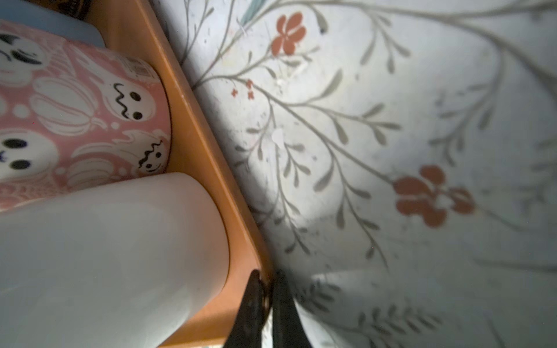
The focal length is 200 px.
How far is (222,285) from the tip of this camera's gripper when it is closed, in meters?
0.032

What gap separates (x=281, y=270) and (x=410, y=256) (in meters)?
0.054

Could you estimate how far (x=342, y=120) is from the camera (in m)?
0.072

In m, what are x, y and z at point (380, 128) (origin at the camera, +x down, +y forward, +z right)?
(-0.013, 0.066, 0.038)

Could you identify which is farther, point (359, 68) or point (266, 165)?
point (266, 165)

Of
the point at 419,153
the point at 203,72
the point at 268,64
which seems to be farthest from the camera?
the point at 203,72

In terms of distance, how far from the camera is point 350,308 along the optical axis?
7.9 centimetres

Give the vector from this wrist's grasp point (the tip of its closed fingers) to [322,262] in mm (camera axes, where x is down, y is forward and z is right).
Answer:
(-13, -11, 24)

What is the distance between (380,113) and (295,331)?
72 mm

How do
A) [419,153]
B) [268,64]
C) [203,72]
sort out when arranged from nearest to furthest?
[419,153]
[268,64]
[203,72]

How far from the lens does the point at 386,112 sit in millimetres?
65

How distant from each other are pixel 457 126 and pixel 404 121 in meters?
0.013

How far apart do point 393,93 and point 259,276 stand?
0.084 meters

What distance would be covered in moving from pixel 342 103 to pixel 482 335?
0.079 metres

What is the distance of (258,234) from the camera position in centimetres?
9.4

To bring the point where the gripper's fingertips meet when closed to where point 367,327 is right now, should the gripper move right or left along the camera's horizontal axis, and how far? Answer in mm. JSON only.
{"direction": "right", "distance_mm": 40}

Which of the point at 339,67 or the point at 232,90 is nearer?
the point at 339,67

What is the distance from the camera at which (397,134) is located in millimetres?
64

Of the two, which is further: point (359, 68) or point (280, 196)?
point (280, 196)

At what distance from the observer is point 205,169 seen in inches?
4.35

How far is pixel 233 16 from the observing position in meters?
0.093

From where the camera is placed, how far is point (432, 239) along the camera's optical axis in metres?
0.062

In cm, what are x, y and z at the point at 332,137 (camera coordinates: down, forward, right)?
(-1.2, 7.5, 2.4)

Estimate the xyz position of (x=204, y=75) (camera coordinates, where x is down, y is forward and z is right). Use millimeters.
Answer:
(-49, 108, -35)

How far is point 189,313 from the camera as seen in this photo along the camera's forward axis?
0.309 ft

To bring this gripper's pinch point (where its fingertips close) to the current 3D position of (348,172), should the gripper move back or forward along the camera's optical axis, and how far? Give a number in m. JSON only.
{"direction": "back", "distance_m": 0.021}
